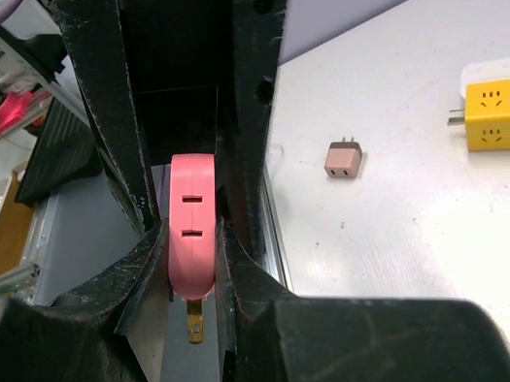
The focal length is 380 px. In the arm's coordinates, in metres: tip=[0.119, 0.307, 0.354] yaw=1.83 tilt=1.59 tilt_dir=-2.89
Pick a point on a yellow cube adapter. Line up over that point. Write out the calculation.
Yellow cube adapter: pixel (487, 99)
Spot straight below the gripper: (193, 229)
Offset right in the picture ≈ 0.201 m
Offset up in the picture ≈ 0.267 m
Picture right, in the arm's axes = (cos(yaw), sin(yaw)) = (cos(1.83), sin(1.83)) = (-0.256, 0.967)
Picture up, in the arm's axes = (-sin(yaw), cos(yaw)) = (-0.967, -0.256)
Move = offset right * picture right + offset up * picture up = 0.201 * (-0.256, 0.967) + 0.267 * (-0.967, -0.256) = (-0.310, 0.126) m
New position = tip + move = (0.119, 0.307) + (-0.310, 0.126) = (-0.191, 0.433) m
Distance to move = sqrt((-0.310)^2 + 0.126^2) = 0.335 m
Lined up already (within 0.02 m)? 0.335 >= 0.02, so no
